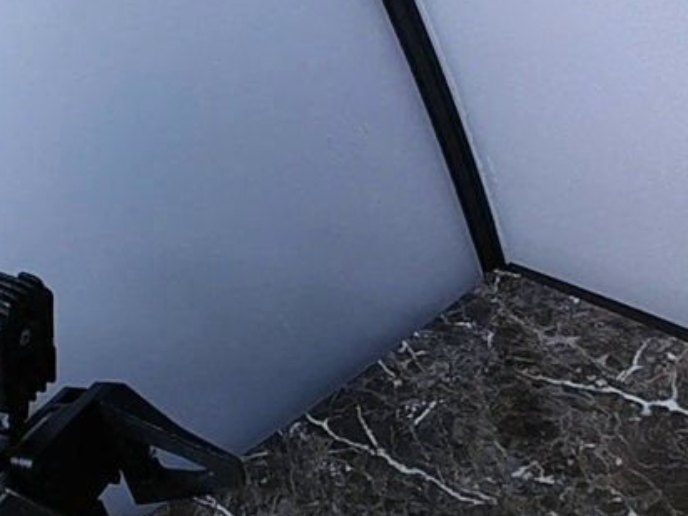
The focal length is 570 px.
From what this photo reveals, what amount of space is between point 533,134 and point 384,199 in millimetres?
217

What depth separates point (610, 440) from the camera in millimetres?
502

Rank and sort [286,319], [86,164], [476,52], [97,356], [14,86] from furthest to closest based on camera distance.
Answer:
[286,319] → [476,52] → [97,356] → [86,164] → [14,86]

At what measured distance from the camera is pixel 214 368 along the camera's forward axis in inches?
27.19

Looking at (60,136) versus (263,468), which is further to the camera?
(263,468)

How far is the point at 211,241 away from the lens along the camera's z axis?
2.145 ft

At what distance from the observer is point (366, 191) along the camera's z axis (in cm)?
74.7

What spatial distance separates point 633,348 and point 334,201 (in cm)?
40.6

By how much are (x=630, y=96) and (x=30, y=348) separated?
553 mm

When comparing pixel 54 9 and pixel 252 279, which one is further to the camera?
pixel 252 279

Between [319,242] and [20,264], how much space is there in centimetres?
36.5

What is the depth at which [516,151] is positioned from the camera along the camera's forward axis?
27.93 inches

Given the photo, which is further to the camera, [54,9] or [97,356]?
[97,356]

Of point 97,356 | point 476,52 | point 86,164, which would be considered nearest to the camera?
point 86,164

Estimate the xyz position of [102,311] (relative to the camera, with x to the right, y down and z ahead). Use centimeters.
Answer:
(-27.2, 6.1, 60.5)

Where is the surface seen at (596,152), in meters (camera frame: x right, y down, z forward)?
(0.285, -0.115, 0.594)

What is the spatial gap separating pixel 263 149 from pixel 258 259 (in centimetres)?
13.3

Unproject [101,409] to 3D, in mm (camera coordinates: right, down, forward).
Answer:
(-114, 73, 248)

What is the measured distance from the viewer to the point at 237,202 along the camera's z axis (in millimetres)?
661

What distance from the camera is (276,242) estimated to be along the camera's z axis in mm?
698

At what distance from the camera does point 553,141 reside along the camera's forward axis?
2.105ft

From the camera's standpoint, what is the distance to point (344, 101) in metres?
0.704

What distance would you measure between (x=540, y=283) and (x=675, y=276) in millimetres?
207
